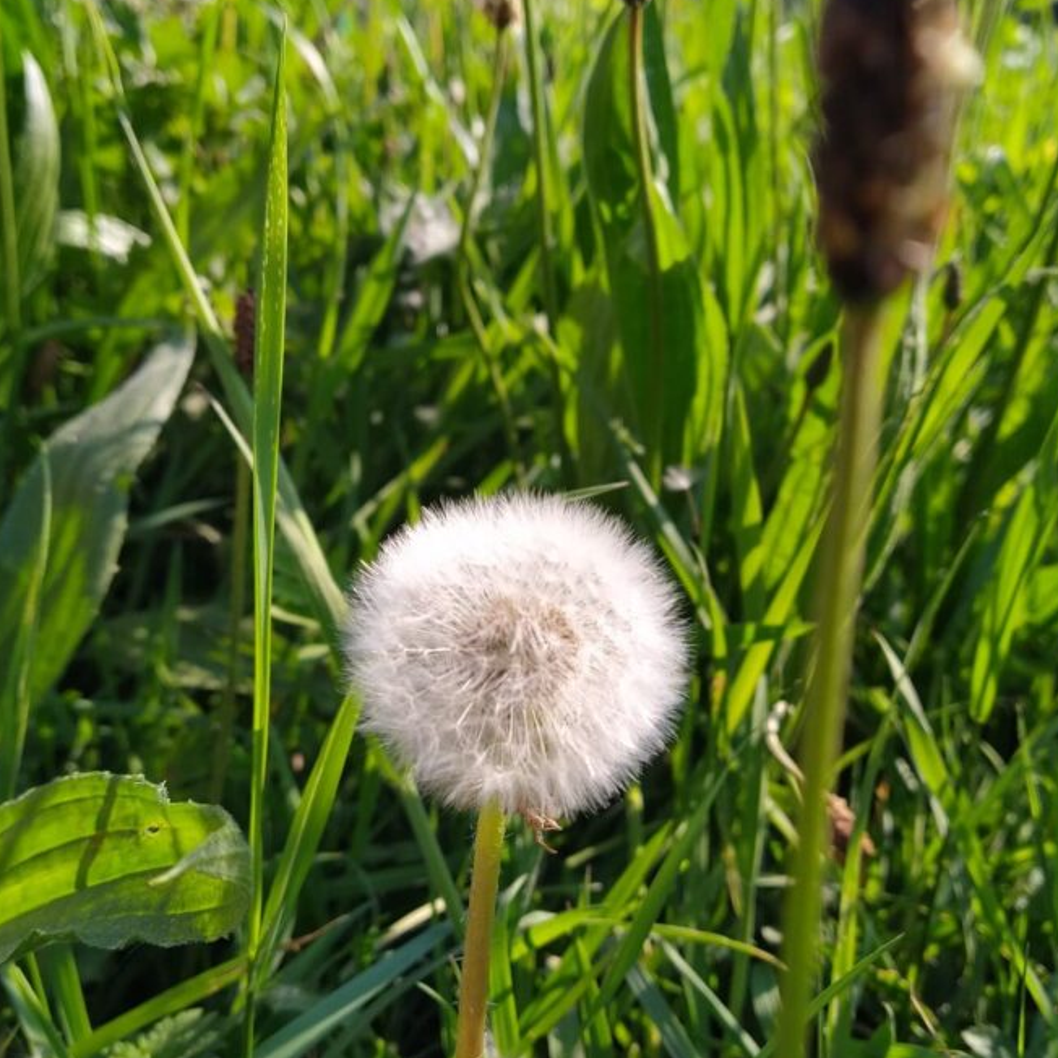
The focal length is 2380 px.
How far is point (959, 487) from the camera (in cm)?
45.4
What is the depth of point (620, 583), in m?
0.297
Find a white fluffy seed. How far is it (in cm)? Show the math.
Pixel: (520, 653)
Edge pixels: (356, 586), (672, 719)
Span in the image = sqrt((672 - 356)**2 + (719 - 586)**2) = 343 px
Real span ~ 4.2 cm
Distance = focal length * real span / span in the image = 2380 * 4.2 / 343 = 29.1 cm
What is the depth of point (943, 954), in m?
0.379
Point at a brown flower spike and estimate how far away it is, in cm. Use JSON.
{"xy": [886, 68], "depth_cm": 19.8}
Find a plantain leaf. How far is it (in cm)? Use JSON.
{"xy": [70, 542], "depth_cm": 40.1}
